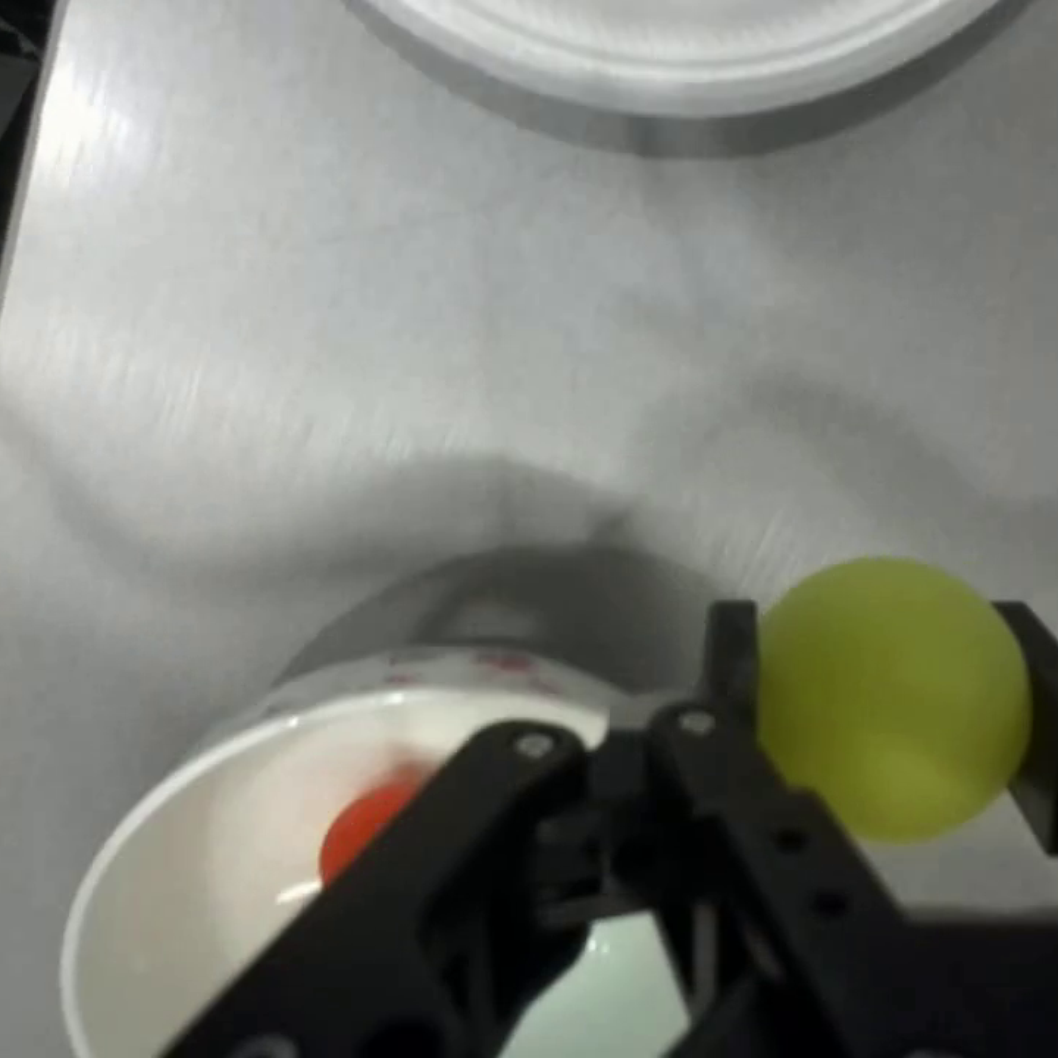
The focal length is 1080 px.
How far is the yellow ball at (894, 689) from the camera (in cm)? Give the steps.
Physical size ≈ 4.1 cm
Edges: (894, 559), (894, 844)
Size in the image = 844 - 559 = 285 px
Depth = focal length · physical size / size in the image = 1080 · 4.1 / 285 = 15.5 cm
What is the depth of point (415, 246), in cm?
26.5
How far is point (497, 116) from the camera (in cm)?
25.6
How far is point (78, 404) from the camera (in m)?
0.268
